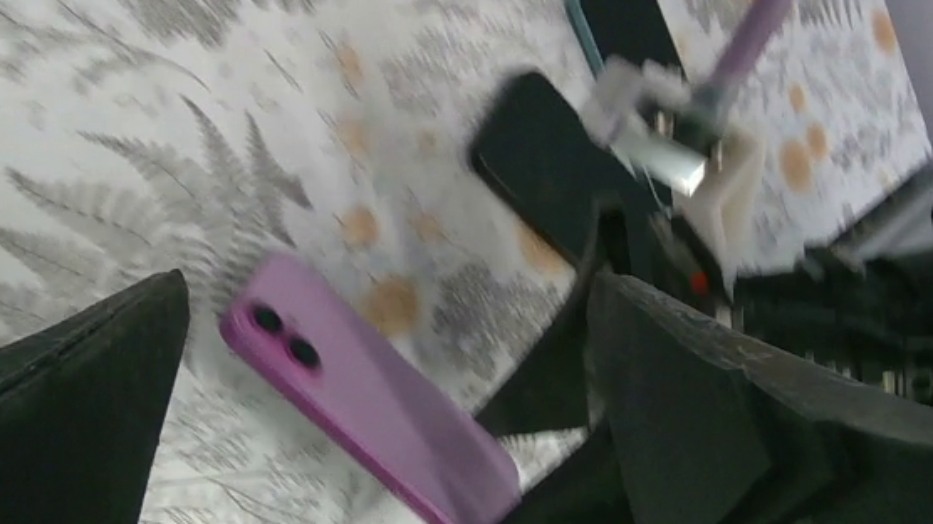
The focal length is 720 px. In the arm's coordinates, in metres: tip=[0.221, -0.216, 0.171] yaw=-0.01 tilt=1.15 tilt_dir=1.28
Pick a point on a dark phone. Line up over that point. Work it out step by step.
Dark phone: pixel (542, 167)
Spot straight below the gripper: (233, 307)
Offset right in the image: about 0.188 m
Offset up in the image: about 0.081 m
Image right, in the arm's axes = (cos(yaw), sin(yaw)) = (cos(-0.01), sin(-0.01)) = (1.000, -0.010)
Image up, in the arm's axes = (-sin(yaw), cos(yaw)) = (0.010, 1.000)
Move = offset right * image right + offset up * image up = 0.188 * (1.000, -0.010) + 0.081 * (0.010, 1.000) = (0.189, 0.079) m
New position = tip + move = (0.221, -0.216) + (0.189, 0.079) = (0.410, -0.137) m
Length of the move = sqrt(0.189^2 + 0.079^2) = 0.205 m
Already lined up (within 0.02 m)? 0.205 >= 0.02, so no
